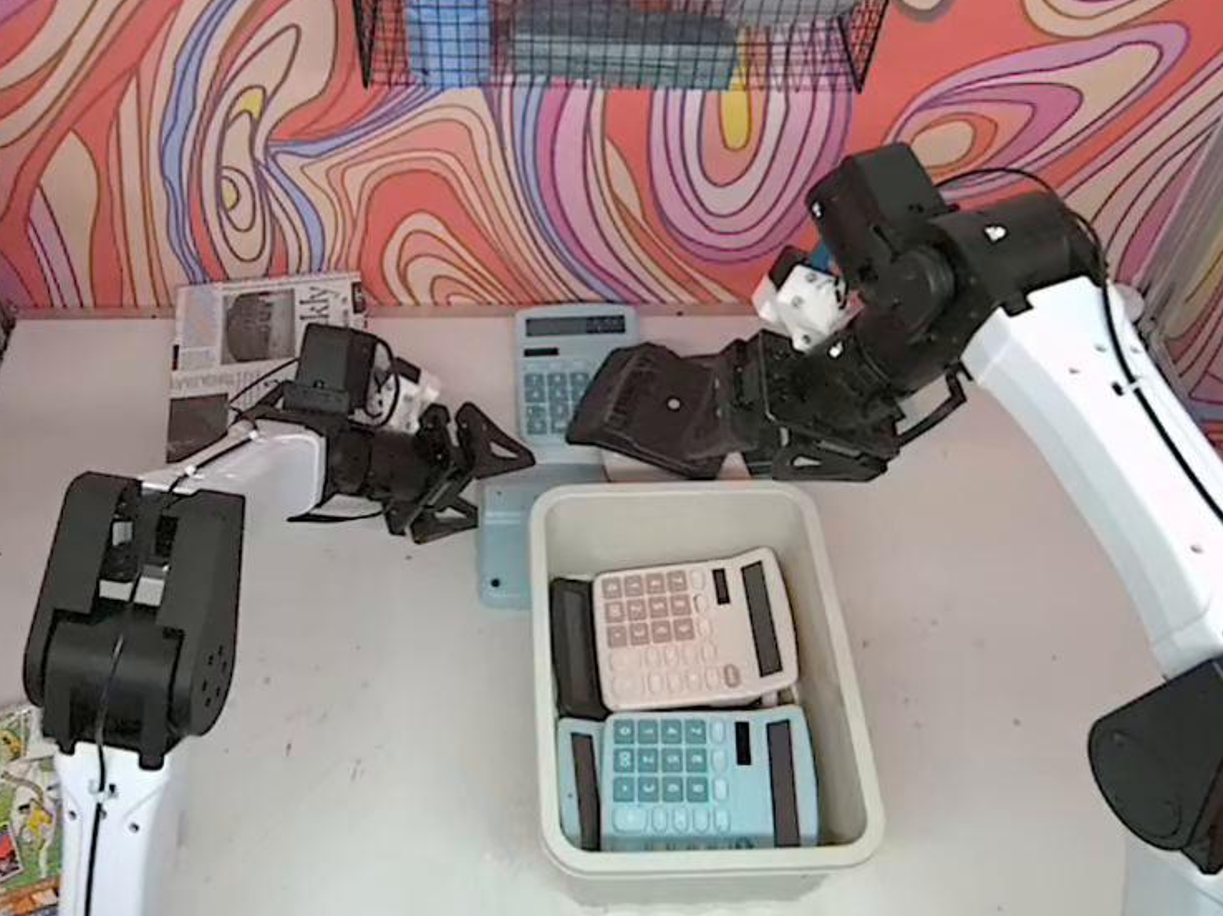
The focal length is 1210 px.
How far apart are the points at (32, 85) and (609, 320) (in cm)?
55.9
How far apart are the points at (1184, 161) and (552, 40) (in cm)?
68.3
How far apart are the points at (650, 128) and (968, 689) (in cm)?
55.7
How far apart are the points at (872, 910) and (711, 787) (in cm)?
15.0
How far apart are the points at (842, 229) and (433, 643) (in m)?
0.500
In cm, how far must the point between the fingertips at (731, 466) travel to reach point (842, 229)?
19.5
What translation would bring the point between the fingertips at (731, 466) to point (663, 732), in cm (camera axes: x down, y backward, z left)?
19.4, -5.9, 3.8
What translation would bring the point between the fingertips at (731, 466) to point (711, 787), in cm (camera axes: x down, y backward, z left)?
22.4, -2.9, 0.9
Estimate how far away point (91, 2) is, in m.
1.003
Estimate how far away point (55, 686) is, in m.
0.612
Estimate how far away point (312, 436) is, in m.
0.807
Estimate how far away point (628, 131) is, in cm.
110.7
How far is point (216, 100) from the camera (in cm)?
107.9
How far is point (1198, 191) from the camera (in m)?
1.186
